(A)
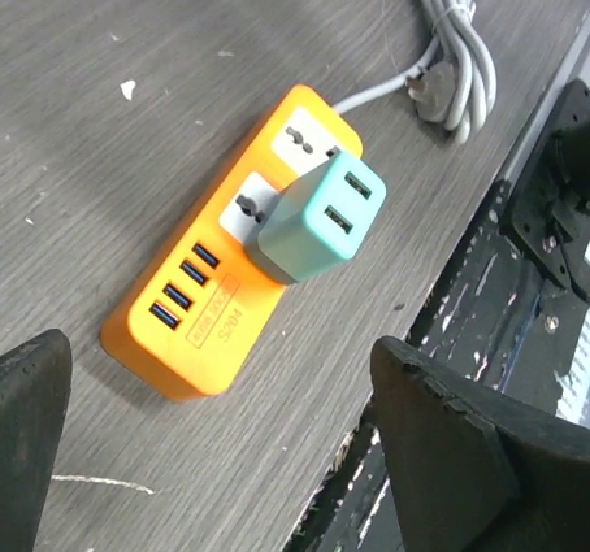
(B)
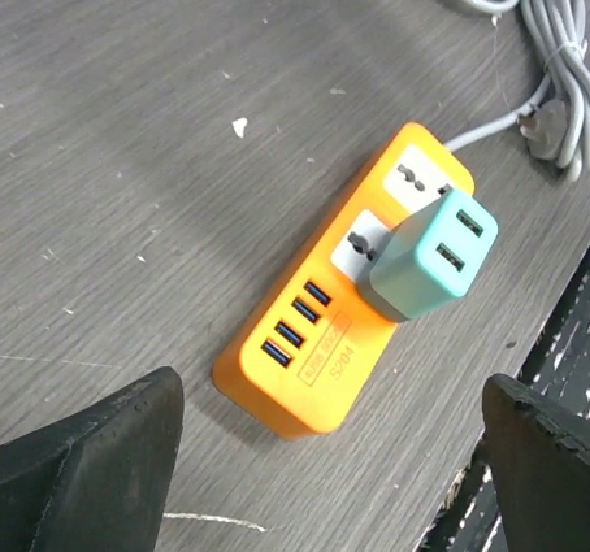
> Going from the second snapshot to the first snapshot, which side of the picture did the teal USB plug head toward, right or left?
Left
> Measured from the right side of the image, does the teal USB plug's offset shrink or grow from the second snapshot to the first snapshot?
Grow
